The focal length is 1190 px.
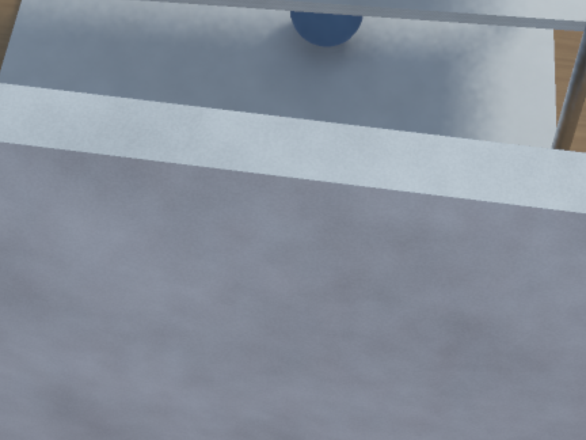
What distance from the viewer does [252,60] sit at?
3.567 ft

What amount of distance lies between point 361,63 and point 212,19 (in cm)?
14.7

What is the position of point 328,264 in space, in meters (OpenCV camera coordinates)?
(0.011, 0.013, 0.351)

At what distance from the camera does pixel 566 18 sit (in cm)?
88.5

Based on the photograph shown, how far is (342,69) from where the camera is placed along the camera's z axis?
108.0 cm

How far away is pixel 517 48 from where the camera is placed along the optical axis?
1093 millimetres

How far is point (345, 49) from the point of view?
1.09 meters

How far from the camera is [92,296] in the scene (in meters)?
0.39

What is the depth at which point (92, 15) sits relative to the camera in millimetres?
1120

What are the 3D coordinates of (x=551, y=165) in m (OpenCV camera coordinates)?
(0.070, -0.015, 0.319)

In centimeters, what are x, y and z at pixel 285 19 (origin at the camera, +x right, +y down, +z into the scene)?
(-0.7, -18.6, 111.5)

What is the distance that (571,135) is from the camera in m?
0.98

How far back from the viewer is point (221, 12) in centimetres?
112.0

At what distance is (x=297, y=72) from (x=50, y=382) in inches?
26.17
